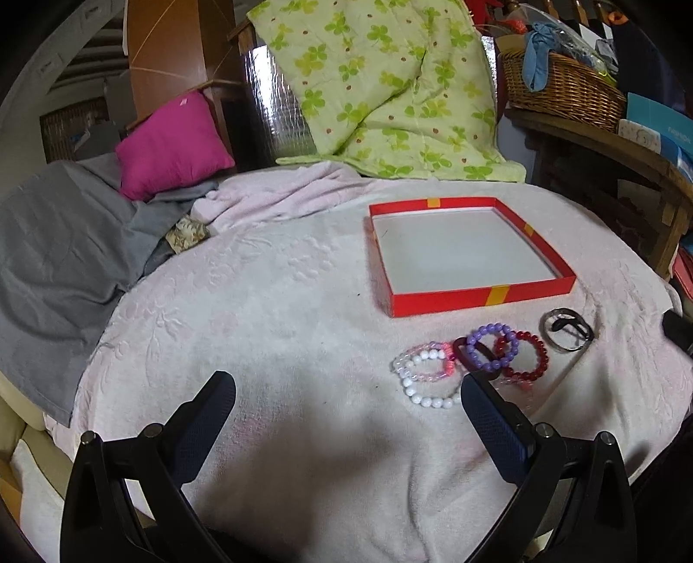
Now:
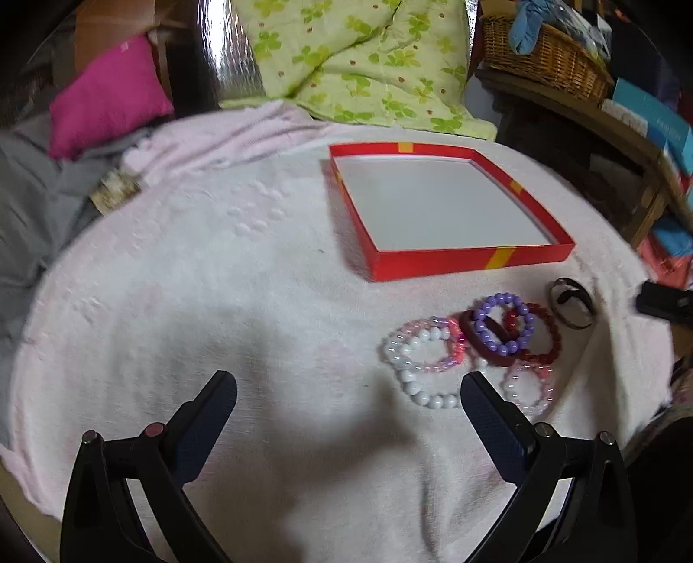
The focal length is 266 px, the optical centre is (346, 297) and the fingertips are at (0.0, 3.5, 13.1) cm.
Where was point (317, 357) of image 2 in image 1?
[346, 367]
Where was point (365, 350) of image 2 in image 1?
[381, 364]
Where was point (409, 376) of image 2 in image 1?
[409, 383]
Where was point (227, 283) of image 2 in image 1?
[287, 315]
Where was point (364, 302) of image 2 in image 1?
[385, 331]
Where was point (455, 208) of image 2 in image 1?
[469, 256]
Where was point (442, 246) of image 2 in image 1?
[452, 288]
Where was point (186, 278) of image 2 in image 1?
[255, 310]
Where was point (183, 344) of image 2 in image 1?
[253, 356]
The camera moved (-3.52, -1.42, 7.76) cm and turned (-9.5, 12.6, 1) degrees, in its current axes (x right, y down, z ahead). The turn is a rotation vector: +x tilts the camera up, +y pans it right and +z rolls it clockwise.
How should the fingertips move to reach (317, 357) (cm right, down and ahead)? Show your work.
In image 1: (346, 367)
Lens distortion: small
Corrected for the turn = (346, 367) rotated by (9.5, -12.6, -1) degrees = (288, 323)
Parallax in y = 323 − 357 = -34 px
Pixels from centre = 323 − 297 = 26 px
Depth = (focal length × move down − pixels from centre × move ahead) / parallax = (266 × (-1.42) − 26 × 7.76) / (-34) = (-377.72 − 201.76) / (-34) = -579.48 / (-34) = 17.0 cm
Right of the camera = (x − centre x) × depth / focal length = (317 − 346) × 17.0 / 266 = -1.9 cm
Down from the camera = (y − centre y) × depth / focal length = (357 − 297) × 17.0 / 266 = 3.8 cm
From the fingertips = (right, down, depth) − fingertips = (-1.9, 3.8, 17.0) − (0.0, 3.5, 13.1) = (-1.9, 0.3, 3.9) cm
Between the fingers? no
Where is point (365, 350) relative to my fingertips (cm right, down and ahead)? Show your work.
In image 1: (381, 364)
Lens distortion: small
Corrected for the turn = (381, 364) rotated by (9.5, -12.6, -1) degrees = (323, 318)
Parallax in x = 323 − 365 = -42 px
Pixels from centre = 323 − 346 = -23 px
Depth = (focal length × move right − pixels from centre × move ahead) / parallax = (266 × (-3.52) − (-23) × 7.76) / (-42) = (-936.32 − (-178.48)) / (-42) = -757.84 / (-42) = 18.0 cm
Right of the camera = (x − centre x) × depth / focal length = (365 − 346) × 18.0 / 266 = 1.3 cm
Down from the camera = (y − centre y) × depth / focal length = (350 − 297) × 18.0 / 266 = 3.6 cm
From the fingertips = (right, down, depth) − fingertips = (1.3, 3.6, 18.0) − (0.0, 3.5, 13.1) = (1.3, 0.1, 4.9) cm
Between the fingers? no
